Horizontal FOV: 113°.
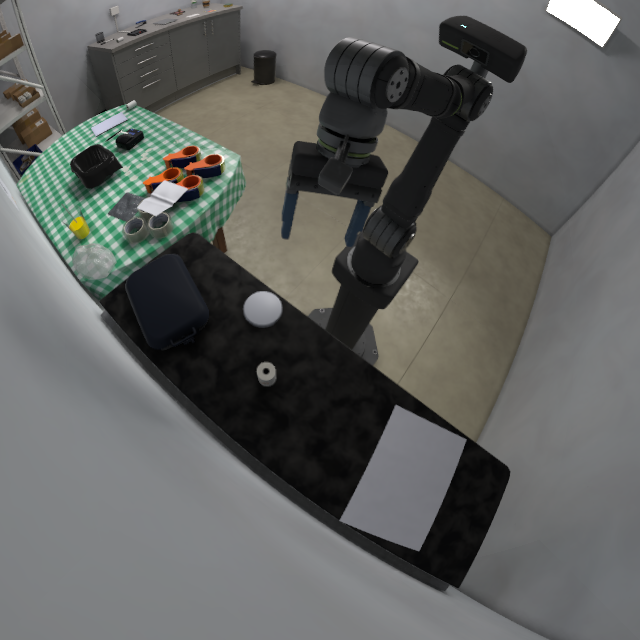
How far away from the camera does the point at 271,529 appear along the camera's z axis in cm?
27.6

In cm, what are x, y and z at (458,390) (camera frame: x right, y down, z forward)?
(81.3, 41.4, 176.1)

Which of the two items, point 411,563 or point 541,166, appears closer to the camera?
point 411,563

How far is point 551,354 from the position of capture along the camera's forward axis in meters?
1.450

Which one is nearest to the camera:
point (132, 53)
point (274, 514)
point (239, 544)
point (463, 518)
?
point (239, 544)

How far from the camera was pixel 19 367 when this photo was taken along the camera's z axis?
12.0 centimetres

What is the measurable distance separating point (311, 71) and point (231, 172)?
251.1 cm

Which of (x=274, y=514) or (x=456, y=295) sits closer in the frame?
(x=274, y=514)

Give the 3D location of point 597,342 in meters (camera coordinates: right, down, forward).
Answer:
(1.247, 0.101, 1.086)

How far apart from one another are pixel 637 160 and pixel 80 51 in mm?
4665

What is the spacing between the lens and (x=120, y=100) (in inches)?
84.10

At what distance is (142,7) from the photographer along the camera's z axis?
5.906ft

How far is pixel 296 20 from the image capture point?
7.465 feet

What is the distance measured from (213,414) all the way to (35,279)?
0.469 metres

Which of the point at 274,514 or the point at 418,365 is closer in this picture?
the point at 274,514

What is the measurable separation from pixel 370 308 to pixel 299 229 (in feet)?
3.747

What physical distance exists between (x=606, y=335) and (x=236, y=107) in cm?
341.7

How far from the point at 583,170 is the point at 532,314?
1.323m

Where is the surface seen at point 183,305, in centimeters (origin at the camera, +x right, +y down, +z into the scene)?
(-31.7, -3.4, 71.1)

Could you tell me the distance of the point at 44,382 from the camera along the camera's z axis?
0.456 feet

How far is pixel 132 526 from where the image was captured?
100 millimetres

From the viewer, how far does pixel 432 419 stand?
2.382 ft

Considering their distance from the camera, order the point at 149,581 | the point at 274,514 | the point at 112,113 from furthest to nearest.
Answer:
the point at 112,113 → the point at 274,514 → the point at 149,581
